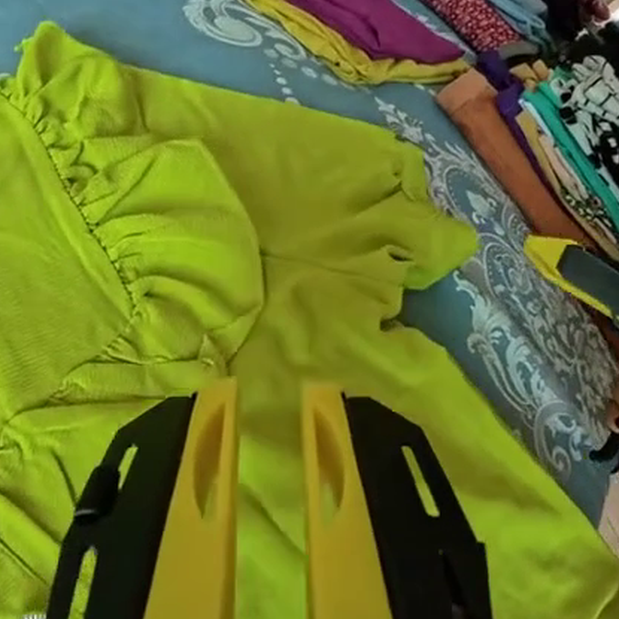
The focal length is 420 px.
1. Could you work out the distance between the spot at pixel (294, 176) and the spot at pixel (579, 376)? Measure in inches.
15.8
2. Could you work out the distance between the spot at pixel (29, 222) and the spot at pixel (264, 369)? Measure in inches.
6.7
3. Could you work out the distance between the spot at pixel (604, 237) and the spot at pixel (379, 316)? Measure in inches.
15.8
4. How much farther from the camera is the spot at pixel (604, 237) than the spot at pixel (379, 316)? Measure in inches.
7.3
